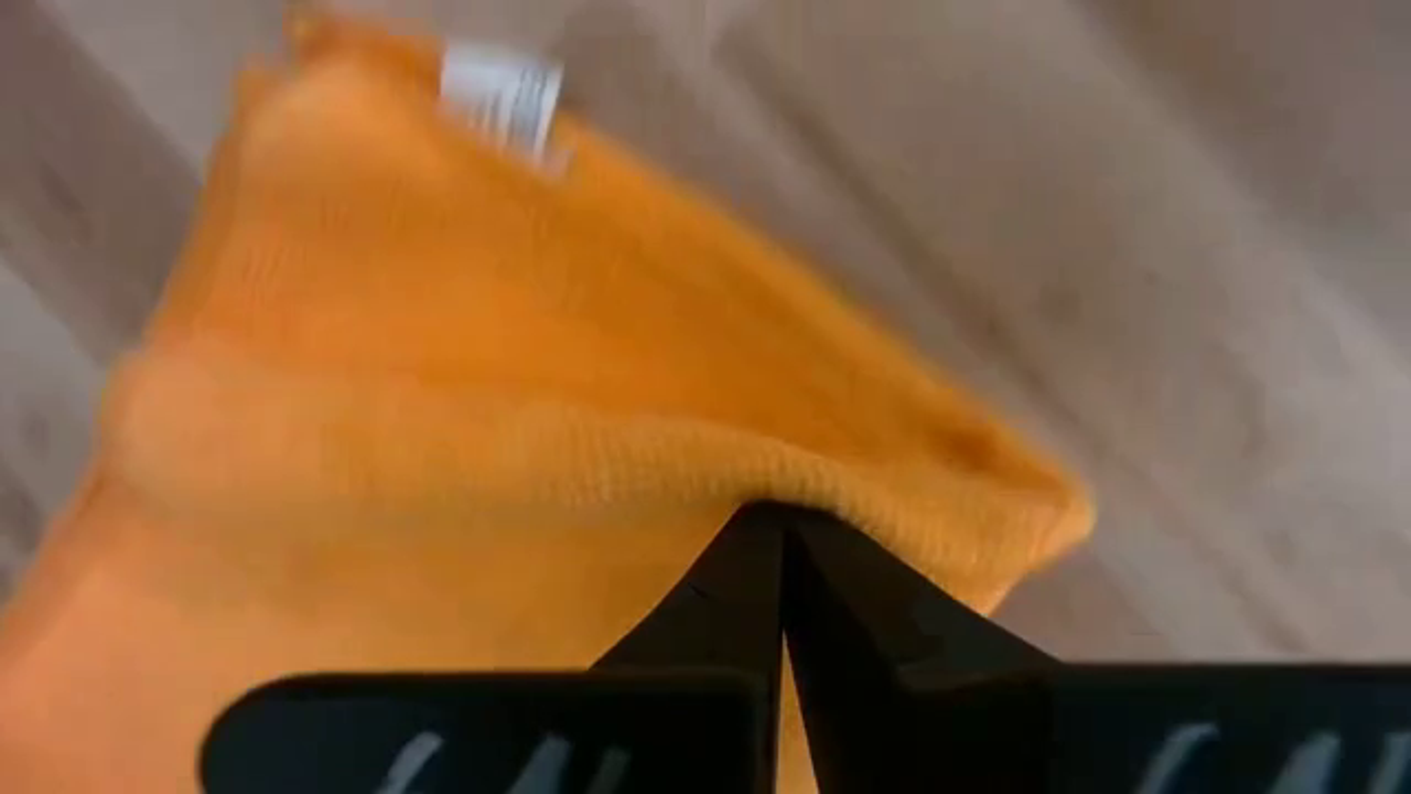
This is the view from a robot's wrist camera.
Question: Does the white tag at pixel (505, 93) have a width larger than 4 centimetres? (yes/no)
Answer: No.

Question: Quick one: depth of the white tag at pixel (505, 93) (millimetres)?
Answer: Approx. 125 millimetres.

